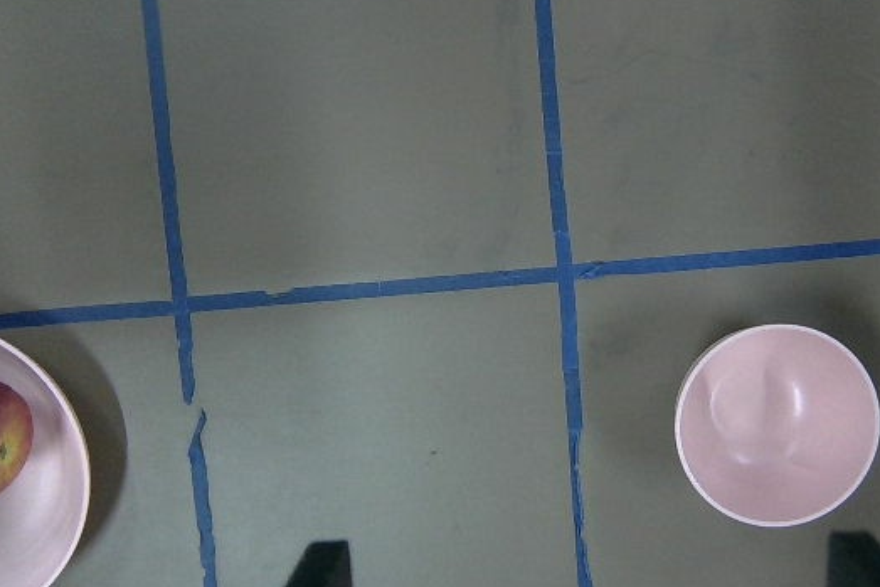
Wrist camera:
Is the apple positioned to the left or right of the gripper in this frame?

Left.

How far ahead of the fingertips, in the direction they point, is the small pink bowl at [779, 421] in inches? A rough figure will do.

13 in.

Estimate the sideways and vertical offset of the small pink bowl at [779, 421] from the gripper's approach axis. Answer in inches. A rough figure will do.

6 in right; 3 in down.

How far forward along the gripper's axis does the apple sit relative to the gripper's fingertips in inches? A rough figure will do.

11 in.

